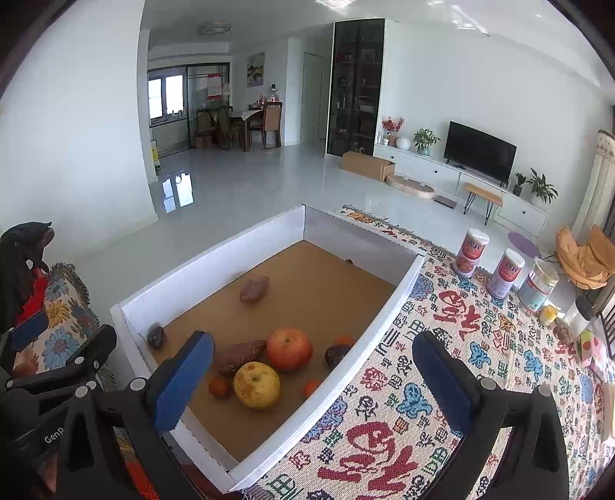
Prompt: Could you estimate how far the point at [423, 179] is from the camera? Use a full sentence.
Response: The z-distance from the camera to the point at [423, 179] is 255.2 centimeters.

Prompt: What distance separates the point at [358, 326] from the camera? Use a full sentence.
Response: Relative to the camera, the point at [358, 326] sits at a depth of 40.5 centimeters.

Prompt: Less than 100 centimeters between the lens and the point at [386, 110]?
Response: no

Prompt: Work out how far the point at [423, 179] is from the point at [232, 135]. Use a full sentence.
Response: The real-world distance between the point at [423, 179] and the point at [232, 135] is approximately 338.7 centimeters.

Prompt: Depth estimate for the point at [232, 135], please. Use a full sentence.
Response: The point at [232, 135] sits 376.4 centimeters from the camera.

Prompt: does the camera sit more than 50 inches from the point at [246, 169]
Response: yes

